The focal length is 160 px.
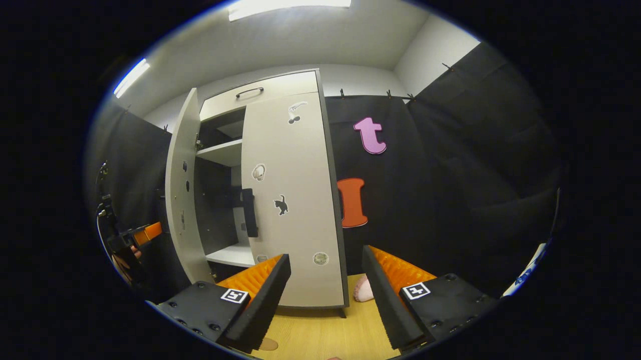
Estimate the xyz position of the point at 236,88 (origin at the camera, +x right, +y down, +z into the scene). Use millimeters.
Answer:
(-369, -471, 509)

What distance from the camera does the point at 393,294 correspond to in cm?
6.5

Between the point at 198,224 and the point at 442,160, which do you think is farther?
the point at 442,160

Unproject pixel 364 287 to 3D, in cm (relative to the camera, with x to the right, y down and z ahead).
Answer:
(21.9, 59.1, 63.2)

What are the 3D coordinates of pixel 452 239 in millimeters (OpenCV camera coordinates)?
(811, 393, 691)

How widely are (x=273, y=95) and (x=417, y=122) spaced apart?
971 mm

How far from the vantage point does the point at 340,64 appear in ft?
5.06

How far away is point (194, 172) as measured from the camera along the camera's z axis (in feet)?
1.54

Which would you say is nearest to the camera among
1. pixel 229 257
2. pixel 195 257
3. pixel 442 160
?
pixel 195 257

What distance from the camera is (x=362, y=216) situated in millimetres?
896

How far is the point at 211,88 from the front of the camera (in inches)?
48.08

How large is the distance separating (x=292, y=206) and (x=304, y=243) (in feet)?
0.38

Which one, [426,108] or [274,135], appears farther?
[426,108]

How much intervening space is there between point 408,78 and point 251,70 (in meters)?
1.92

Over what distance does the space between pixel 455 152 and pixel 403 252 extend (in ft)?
2.55

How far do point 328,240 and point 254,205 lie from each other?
0.23 m

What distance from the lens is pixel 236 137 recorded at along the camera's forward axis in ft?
2.43

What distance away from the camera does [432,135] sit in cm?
81.7

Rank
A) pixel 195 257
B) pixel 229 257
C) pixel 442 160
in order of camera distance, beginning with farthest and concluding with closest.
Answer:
1. pixel 442 160
2. pixel 229 257
3. pixel 195 257

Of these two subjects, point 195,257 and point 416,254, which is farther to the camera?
point 416,254

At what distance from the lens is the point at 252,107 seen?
461mm

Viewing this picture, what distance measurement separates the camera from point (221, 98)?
1.646 feet

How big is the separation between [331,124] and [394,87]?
139.4cm
